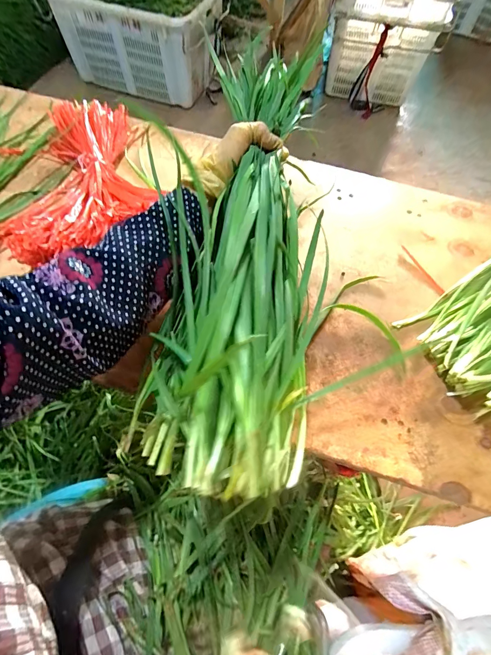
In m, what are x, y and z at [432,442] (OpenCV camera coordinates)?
(0.209, 0.129, 0.386)

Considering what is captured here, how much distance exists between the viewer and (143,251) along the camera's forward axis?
0.33 meters

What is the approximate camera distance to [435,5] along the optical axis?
4.680 ft

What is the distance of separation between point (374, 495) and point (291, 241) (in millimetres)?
798

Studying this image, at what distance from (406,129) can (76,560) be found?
6.655 feet

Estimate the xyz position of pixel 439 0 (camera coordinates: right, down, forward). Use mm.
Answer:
(793, -1338, 1412)

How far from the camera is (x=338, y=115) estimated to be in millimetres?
1729

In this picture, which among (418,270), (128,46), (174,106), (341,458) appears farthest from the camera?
(174,106)

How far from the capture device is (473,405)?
0.41 m

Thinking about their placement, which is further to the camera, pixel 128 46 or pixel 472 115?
pixel 472 115

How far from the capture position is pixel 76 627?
32.6 centimetres

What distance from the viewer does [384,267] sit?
1.615 ft

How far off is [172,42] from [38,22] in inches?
25.32

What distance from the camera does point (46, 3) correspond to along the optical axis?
1.35 meters

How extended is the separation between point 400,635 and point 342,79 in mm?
2059

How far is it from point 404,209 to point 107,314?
48.2cm

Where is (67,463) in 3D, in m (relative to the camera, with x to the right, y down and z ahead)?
(-0.414, 0.315, 0.802)

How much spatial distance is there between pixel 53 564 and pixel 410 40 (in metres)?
2.11

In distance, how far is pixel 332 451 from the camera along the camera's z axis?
14.82 inches

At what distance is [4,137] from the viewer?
1.900ft

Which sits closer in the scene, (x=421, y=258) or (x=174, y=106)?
(x=421, y=258)

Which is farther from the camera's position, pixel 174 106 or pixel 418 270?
pixel 174 106

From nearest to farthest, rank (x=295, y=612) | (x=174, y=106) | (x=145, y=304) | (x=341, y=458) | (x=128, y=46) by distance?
(x=295, y=612) < (x=145, y=304) < (x=341, y=458) < (x=128, y=46) < (x=174, y=106)
